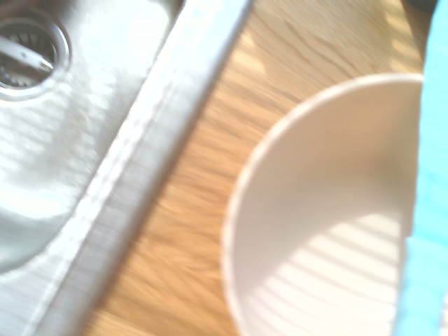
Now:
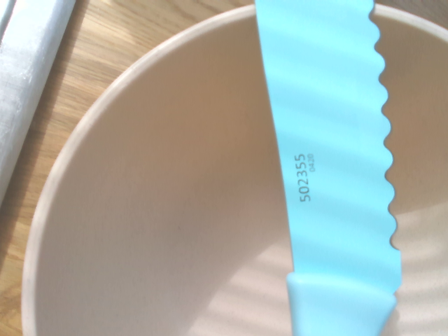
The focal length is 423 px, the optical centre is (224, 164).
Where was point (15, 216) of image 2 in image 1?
[168, 180]
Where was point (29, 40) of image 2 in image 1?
[201, 64]
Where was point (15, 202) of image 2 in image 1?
[171, 171]
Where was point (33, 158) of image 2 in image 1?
[187, 143]
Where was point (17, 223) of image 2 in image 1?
[170, 185]
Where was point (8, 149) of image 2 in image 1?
[176, 135]
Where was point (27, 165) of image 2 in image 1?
[183, 147]
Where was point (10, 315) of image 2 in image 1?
[154, 246]
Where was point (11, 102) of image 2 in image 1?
[183, 104]
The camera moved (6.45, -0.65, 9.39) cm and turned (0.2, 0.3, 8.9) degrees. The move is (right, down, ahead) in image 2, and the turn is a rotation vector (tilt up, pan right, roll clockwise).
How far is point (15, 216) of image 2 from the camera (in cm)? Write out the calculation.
Match in image 1: (168, 180)
Lens distortion: small
Without the rotation = (168, 180) rotated by (-0.2, -0.3, -8.9) degrees = (169, 190)
Disparity in x = 169 - 15 = 154 px
Pixels from centre = 169 - 224 = -55 px
Depth = (focal length * move right - pixels from centre * move ahead) / disparity = (423 * 6.45 - (-55) * 9.39) / 154 = (2728.35 - (-516.45)) / 154 = 3244.8 / 154 = 21.1 cm
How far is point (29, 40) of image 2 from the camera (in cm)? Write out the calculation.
Match in image 1: (201, 64)
Lens distortion: small
Without the rotation = (201, 64) rotated by (-0.2, -0.3, -8.9) degrees = (184, 70)
Disparity in x = 184 - 29 = 155 px
Pixels from centre = 184 - 224 = -40 px
Depth = (focal length * move right - pixels from centre * move ahead) / disparity = (423 * 6.45 - (-40) * 9.39) / 155 = (2728.35 - (-375.6)) / 155 = 3103.95 / 155 = 20.0 cm
